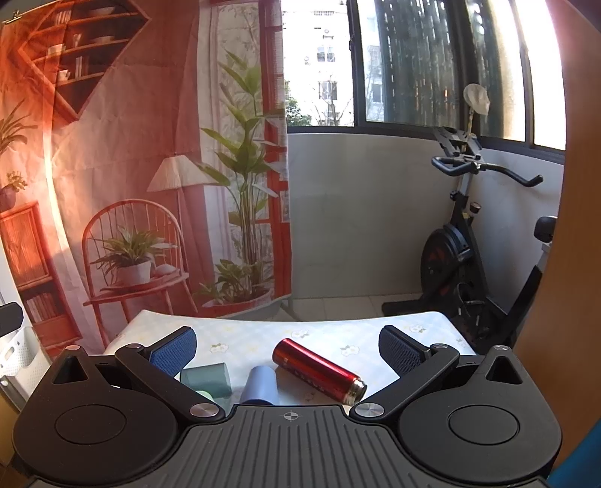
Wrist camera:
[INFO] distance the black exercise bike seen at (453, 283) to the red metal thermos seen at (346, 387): 935 mm
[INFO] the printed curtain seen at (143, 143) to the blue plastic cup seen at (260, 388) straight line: 829 mm
